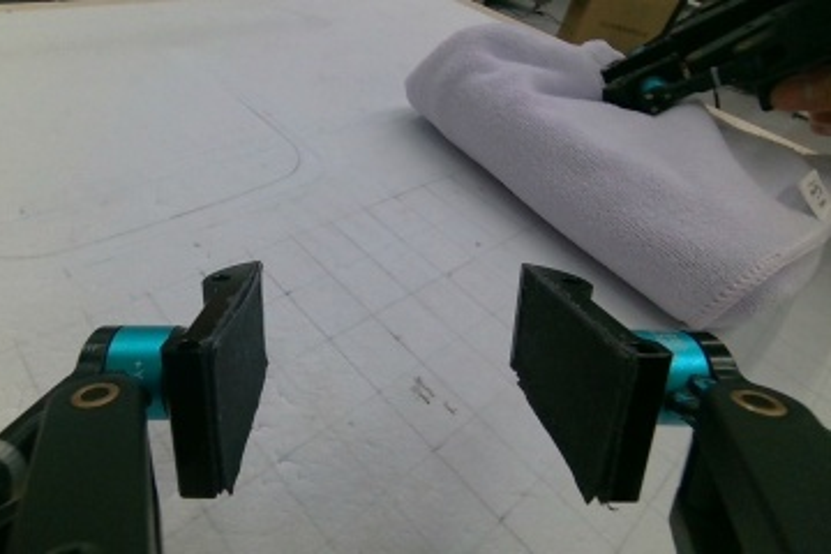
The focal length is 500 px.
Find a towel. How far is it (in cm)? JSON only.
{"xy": [601, 151], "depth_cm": 21.3}
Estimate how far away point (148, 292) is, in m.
0.166
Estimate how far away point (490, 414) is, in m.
0.154
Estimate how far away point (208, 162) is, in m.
0.226
